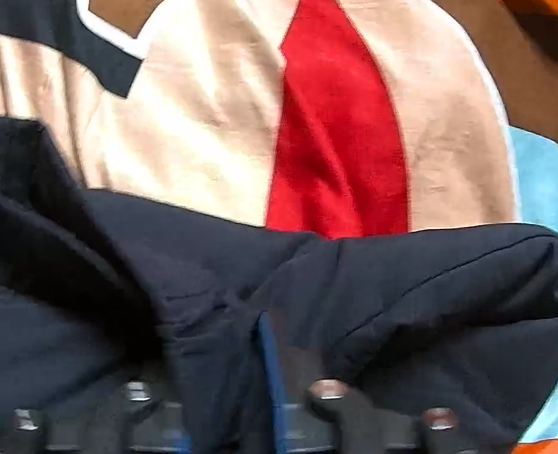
Query: Find the distance between the surface at x=239, y=178 and the surface at x=524, y=59.
Result: Estimated: 24.6 centimeters.
Query: Would you say the surface at x=237, y=235 sits under 20 centimeters away from the camera? (Y/N)
Result: Y
Query: Find the bedspread and give the pixel.
Result: x=227, y=79
